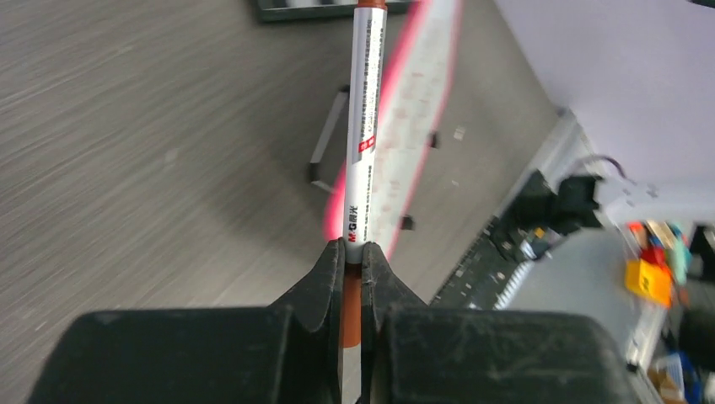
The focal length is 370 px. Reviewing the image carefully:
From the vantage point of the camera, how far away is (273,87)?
46.1cm

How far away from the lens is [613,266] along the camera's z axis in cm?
83.1

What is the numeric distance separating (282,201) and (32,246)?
24.2cm

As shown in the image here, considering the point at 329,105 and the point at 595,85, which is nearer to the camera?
the point at 329,105

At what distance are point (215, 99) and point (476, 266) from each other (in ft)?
1.530

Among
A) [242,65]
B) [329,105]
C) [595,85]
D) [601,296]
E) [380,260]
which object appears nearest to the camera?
[380,260]

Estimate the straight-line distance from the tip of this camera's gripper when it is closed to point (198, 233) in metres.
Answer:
0.303

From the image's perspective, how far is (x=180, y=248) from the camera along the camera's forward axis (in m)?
0.388

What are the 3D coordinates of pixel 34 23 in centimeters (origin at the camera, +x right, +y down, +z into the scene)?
(-31.0, -17.3, 34.6)

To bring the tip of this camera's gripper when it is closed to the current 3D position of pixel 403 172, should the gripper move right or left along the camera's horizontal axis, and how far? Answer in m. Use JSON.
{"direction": "right", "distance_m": 0.057}

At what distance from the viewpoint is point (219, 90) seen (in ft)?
1.399

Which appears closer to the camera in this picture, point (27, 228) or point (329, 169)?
point (27, 228)

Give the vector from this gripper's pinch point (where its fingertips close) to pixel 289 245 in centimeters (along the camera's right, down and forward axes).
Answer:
(-8.1, 3.3, 30.1)

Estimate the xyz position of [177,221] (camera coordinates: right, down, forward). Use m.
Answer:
(-0.193, 0.019, 0.390)

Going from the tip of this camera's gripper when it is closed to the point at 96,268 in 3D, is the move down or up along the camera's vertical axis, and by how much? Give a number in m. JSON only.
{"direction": "down", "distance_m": 0.044}

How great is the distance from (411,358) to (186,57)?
1.527ft

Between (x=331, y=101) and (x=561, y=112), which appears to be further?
(x=561, y=112)

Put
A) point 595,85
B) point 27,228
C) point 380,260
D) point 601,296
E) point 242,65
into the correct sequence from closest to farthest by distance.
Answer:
point 380,260
point 27,228
point 242,65
point 595,85
point 601,296

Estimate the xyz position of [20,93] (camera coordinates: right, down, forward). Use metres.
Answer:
(-0.313, -0.103, 0.335)

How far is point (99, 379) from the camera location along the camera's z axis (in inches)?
1.21

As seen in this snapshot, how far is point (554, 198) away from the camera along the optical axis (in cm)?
60.1

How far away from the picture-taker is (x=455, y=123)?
0.622m

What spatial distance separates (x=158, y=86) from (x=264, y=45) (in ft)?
0.458

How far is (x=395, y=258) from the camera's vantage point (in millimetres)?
528

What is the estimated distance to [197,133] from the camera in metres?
0.409

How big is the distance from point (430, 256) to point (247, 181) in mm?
295

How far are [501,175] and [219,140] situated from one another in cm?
49.1
